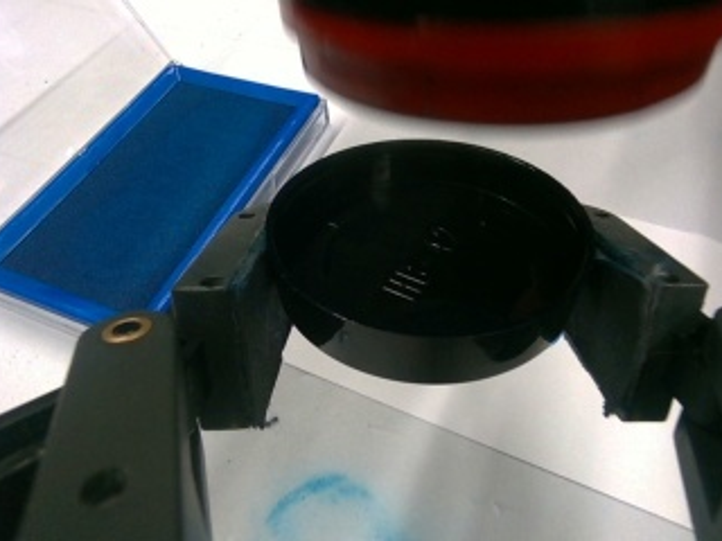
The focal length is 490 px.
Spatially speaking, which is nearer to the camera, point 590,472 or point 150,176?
point 590,472

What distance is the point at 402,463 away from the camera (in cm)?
15.0

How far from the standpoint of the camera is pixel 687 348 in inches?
2.75

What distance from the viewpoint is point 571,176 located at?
207 millimetres

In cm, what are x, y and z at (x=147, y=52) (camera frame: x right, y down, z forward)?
(-12.3, -12.6, 29.1)

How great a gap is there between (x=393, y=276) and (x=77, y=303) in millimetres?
134

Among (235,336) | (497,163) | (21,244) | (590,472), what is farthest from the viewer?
(21,244)

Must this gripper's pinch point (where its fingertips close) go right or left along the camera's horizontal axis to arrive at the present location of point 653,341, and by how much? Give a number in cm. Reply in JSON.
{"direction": "right", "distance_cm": 3.1}

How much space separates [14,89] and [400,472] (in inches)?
11.46

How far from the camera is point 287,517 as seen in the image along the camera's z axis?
5.73 inches

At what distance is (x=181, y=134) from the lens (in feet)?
0.738

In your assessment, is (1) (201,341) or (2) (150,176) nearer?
(1) (201,341)

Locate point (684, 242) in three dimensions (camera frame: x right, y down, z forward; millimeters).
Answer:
(127, -11, 183)

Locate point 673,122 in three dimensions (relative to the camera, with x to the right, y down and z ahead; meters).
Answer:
(0.147, -0.070, 0.220)

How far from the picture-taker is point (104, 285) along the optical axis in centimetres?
18.2

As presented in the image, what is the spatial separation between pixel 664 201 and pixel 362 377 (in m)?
0.144

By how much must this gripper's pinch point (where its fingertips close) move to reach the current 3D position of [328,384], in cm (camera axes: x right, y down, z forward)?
(-2.3, 4.3, 6.0)

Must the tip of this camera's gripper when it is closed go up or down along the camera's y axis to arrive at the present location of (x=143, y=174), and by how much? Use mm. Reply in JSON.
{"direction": "up", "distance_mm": 36}

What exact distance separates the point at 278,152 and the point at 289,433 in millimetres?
117

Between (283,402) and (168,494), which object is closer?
(168,494)

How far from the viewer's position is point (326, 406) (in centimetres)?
16.3

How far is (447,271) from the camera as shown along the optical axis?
3.73 inches

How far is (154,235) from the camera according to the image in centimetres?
19.3

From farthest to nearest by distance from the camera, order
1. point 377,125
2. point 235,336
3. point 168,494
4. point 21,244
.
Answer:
point 377,125 > point 21,244 > point 235,336 > point 168,494

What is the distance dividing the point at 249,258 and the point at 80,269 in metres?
0.136

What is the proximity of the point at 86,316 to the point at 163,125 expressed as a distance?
9.9 cm

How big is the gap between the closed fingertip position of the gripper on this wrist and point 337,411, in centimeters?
7.7
